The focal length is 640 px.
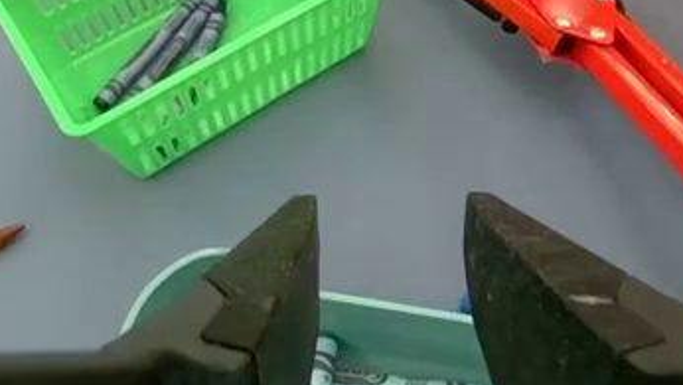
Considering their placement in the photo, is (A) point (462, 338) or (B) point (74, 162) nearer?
(A) point (462, 338)

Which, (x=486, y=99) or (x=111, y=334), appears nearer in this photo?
(x=111, y=334)

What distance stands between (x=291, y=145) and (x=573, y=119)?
0.124 metres

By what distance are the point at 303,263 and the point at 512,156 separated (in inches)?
8.07

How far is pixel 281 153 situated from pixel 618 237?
140 mm

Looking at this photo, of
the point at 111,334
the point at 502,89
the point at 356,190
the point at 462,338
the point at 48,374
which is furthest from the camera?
the point at 502,89

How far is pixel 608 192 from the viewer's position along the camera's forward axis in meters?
0.260

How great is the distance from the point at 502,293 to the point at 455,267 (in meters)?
0.160

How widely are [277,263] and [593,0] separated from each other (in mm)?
239

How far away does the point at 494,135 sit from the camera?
27.8 centimetres

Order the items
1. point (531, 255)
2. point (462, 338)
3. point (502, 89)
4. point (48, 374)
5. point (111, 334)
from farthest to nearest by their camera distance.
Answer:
point (502, 89) > point (111, 334) > point (462, 338) > point (531, 255) > point (48, 374)

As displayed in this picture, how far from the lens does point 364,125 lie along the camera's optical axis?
0.936 ft

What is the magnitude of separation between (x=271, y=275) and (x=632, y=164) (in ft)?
0.751

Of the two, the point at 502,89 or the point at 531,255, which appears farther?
the point at 502,89

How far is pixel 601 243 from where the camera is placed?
0.816ft

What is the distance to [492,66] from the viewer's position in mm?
297

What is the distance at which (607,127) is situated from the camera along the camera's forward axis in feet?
0.905

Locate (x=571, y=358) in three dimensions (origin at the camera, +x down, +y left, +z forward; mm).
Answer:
(18, -25, 72)

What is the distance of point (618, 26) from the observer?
262 millimetres

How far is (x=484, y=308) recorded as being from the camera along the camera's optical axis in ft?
0.320

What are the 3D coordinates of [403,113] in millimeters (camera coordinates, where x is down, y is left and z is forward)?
(-36, -28, 288)

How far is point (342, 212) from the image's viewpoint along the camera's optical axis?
0.264m

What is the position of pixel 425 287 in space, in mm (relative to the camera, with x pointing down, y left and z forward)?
(35, -31, 245)
